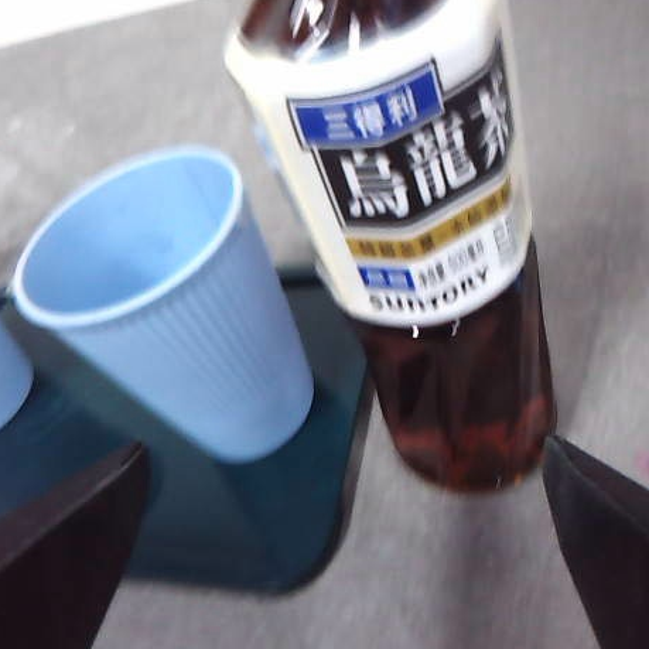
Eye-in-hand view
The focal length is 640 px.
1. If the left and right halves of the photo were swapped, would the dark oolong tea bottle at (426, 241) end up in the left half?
Yes
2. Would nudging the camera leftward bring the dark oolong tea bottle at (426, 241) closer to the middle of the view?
No
